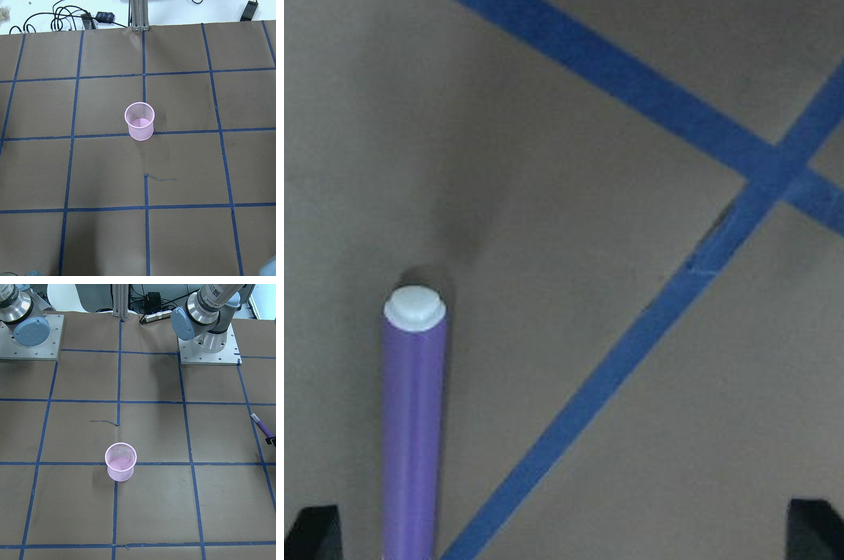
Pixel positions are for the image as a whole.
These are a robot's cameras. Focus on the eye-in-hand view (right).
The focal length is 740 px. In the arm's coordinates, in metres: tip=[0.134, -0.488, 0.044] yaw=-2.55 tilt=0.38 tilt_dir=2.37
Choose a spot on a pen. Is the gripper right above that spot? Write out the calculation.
Pen: pixel (411, 459)
Going straight down, the gripper lands at: (529, 365)
Gap right in the image ≈ -0.035 m
Gap up in the image ≈ -0.021 m
Image right, in the arm's axes = (cos(yaw), sin(yaw)) = (cos(-2.55), sin(-2.55)) = (-0.830, -0.558)
Image up, in the arm's axes = (-sin(yaw), cos(yaw)) = (0.558, -0.830)
Move = gap right · image right + gap up · image up = -0.035 · (-0.830, -0.558) + (-0.021) · (0.558, -0.830) = (0.017, 0.037) m
Goal = tip + move = (0.134, -0.488) + (0.017, 0.037) = (0.151, -0.451) m
Length of the move = √(0.017² + 0.037²) = 0.041 m
Lined up (within 0.02 m)? 0.041 ≥ 0.02, so no
